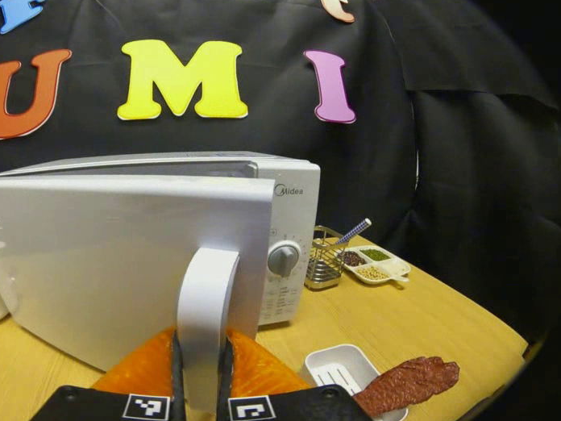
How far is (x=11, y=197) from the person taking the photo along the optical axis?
10.5 cm

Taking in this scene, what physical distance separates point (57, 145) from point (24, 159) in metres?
0.103

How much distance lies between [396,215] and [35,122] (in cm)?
121.9

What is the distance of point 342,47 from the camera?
720 mm

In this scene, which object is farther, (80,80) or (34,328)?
(80,80)

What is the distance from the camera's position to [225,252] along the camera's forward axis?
4.61 inches

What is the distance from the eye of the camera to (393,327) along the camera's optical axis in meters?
0.339

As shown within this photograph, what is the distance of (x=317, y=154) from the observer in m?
0.757

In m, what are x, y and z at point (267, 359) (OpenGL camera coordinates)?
(-0.001, -0.074, -0.096)

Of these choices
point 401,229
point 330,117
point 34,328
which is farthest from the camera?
point 401,229

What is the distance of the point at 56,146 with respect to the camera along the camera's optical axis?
433 mm

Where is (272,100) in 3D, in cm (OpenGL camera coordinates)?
(-0.6, 35.9, -68.7)

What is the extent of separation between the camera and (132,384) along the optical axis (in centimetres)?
6.4

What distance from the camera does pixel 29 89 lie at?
1.139 ft

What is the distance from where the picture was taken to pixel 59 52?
36.6 centimetres

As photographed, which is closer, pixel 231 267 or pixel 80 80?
pixel 231 267

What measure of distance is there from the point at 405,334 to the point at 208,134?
660 millimetres

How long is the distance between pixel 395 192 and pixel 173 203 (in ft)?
3.125

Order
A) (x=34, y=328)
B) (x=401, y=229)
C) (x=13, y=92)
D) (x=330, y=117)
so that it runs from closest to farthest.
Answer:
(x=34, y=328) < (x=13, y=92) < (x=330, y=117) < (x=401, y=229)

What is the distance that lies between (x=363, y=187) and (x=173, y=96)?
26.24 inches

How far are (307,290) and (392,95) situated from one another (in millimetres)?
861

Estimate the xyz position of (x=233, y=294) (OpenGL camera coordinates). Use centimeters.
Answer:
(-2.3, -5.0, -12.6)

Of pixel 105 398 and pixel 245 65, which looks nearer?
pixel 105 398
